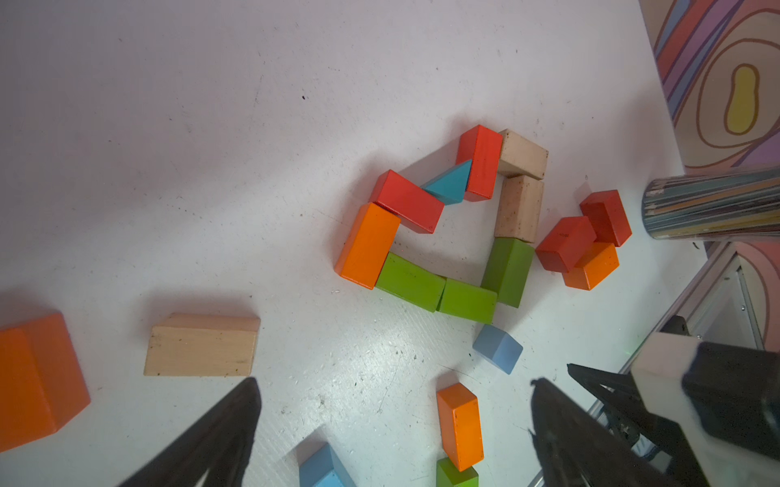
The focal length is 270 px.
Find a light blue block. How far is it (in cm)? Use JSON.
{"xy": [497, 345], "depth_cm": 26.8}
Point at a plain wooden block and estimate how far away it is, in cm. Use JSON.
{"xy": [201, 345], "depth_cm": 17.5}
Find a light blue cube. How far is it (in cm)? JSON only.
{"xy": [323, 472], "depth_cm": 20.9}
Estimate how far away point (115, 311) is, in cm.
18.1
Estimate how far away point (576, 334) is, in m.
0.340
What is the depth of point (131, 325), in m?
0.184
